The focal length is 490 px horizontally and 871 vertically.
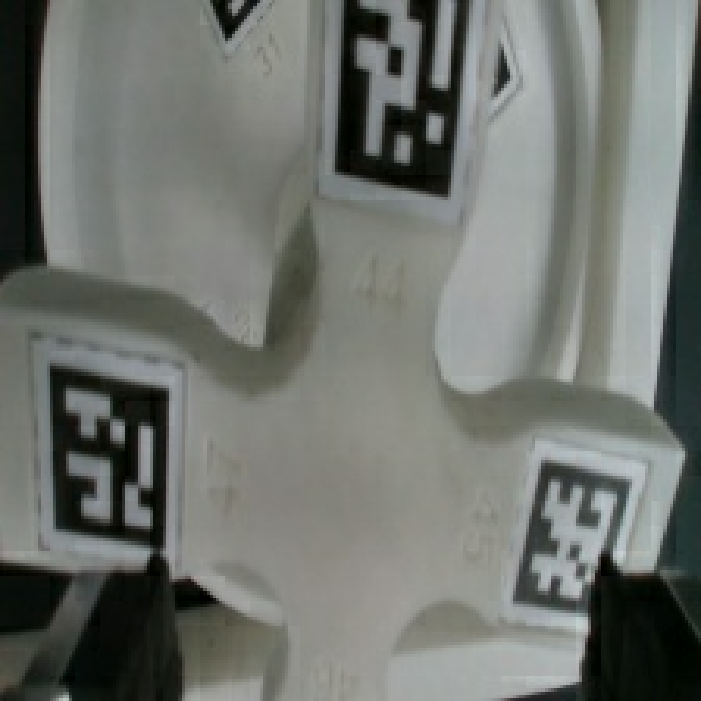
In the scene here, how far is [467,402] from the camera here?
0.10 meters

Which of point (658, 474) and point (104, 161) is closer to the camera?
point (658, 474)

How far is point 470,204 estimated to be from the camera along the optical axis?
0.08 metres

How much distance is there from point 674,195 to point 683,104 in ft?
0.06

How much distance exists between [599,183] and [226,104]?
0.454ft

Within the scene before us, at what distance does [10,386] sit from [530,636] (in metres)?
0.10

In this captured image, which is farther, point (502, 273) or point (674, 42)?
point (502, 273)

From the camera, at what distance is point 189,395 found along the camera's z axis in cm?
8.7

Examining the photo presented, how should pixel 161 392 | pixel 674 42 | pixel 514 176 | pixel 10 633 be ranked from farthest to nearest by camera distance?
pixel 10 633
pixel 514 176
pixel 674 42
pixel 161 392

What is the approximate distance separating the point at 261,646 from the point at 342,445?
14.8 cm

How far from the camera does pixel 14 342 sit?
84 millimetres

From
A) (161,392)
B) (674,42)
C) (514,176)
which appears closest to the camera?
(161,392)

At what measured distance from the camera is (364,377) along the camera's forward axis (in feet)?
0.29

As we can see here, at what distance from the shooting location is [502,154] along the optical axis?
0.19 m

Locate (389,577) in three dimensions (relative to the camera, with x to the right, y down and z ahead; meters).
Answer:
(0.007, 0.026, 0.098)

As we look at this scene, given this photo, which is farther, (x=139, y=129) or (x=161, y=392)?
(x=139, y=129)

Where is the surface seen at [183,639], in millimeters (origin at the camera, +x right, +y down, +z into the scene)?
(-77, 74, 222)

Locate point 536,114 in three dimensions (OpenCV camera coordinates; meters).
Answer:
(0.069, -0.050, 0.190)

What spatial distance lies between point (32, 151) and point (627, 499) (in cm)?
19.8

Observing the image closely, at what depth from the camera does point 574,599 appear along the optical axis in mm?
106

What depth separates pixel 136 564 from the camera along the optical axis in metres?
0.10

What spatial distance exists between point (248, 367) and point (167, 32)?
0.380ft

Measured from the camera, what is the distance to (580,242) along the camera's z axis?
0.20 m
